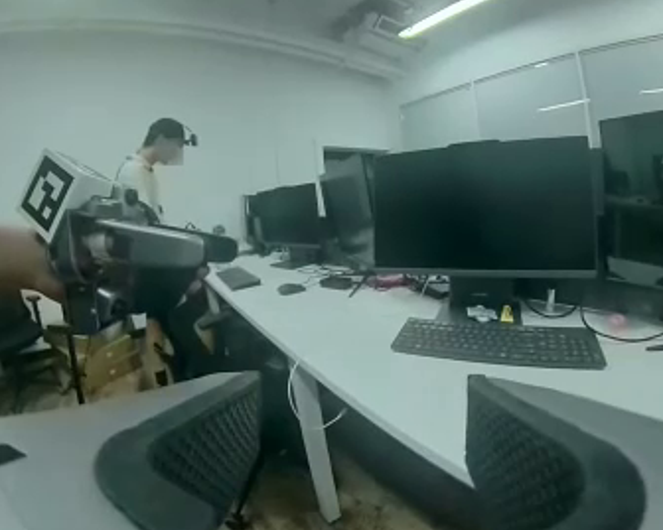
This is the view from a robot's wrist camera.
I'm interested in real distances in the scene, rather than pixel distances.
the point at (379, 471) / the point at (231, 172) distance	275.9cm
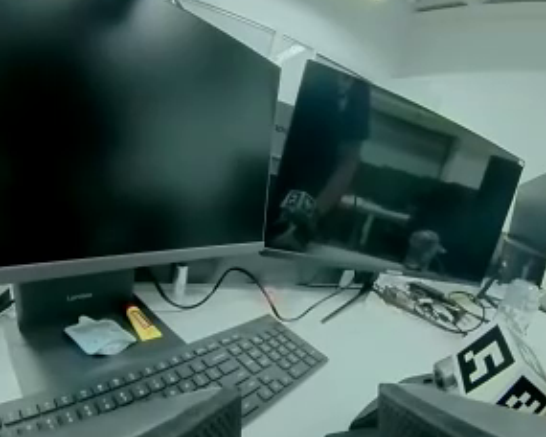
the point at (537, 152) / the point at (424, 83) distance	160.3cm
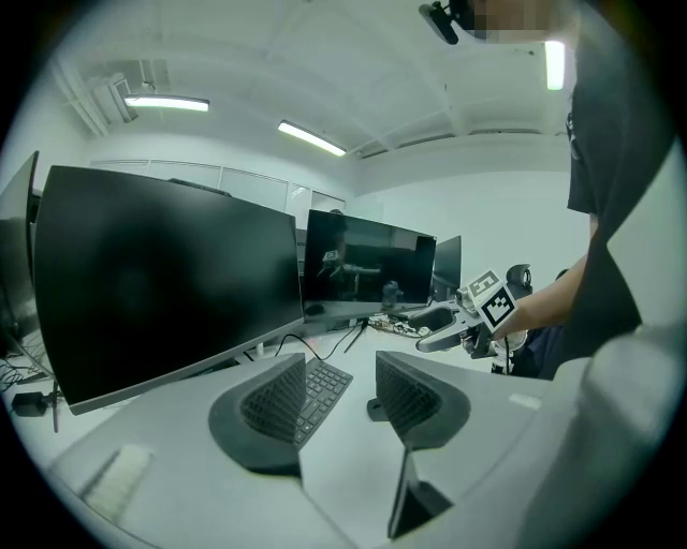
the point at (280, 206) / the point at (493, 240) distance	357.2cm
